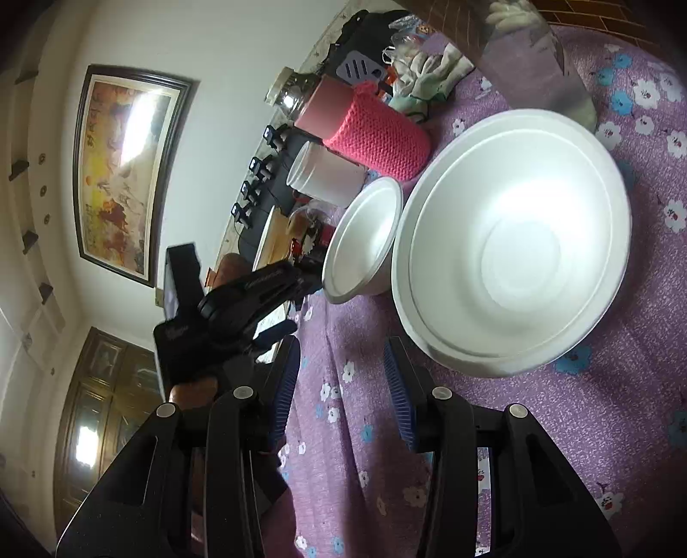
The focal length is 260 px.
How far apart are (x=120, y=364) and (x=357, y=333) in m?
3.621

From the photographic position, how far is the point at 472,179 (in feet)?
0.526

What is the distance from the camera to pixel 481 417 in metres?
0.066

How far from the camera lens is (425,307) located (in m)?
0.158

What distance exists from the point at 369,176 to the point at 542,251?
12.34 inches

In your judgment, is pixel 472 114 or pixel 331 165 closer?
pixel 472 114

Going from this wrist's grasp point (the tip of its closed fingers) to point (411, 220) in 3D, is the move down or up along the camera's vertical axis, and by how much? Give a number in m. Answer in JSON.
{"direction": "up", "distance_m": 0.080}

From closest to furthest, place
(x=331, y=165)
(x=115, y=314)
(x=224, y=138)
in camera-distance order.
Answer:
(x=331, y=165) < (x=224, y=138) < (x=115, y=314)

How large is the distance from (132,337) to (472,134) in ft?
12.689

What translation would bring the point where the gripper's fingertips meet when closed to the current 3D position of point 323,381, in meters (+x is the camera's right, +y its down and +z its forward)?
(-0.021, 0.090, 0.185)

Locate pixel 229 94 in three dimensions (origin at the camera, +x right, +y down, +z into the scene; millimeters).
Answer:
(-646, -1101, 1183)

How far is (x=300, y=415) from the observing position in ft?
1.130

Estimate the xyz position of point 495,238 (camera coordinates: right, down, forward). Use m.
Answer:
(0.112, -0.030, 0.164)

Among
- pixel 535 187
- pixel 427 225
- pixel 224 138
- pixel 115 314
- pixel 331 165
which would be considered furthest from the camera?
pixel 115 314

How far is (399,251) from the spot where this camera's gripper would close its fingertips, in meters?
0.087

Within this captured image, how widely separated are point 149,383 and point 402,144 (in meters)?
3.597

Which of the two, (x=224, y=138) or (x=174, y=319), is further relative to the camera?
(x=224, y=138)

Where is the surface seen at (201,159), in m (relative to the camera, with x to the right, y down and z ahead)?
(-0.901, -0.792, 1.437)

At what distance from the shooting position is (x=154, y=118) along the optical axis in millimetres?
1159

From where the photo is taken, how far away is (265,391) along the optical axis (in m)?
0.080

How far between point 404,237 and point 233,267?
6.195ft

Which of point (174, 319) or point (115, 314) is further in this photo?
point (115, 314)

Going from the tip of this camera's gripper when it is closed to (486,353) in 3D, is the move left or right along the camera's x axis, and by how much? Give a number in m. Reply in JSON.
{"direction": "right", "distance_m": 0.068}

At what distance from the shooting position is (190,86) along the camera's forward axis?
1085mm

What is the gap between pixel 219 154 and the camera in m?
1.436

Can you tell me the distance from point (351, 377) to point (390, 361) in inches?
7.09

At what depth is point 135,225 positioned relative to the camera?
166.8cm
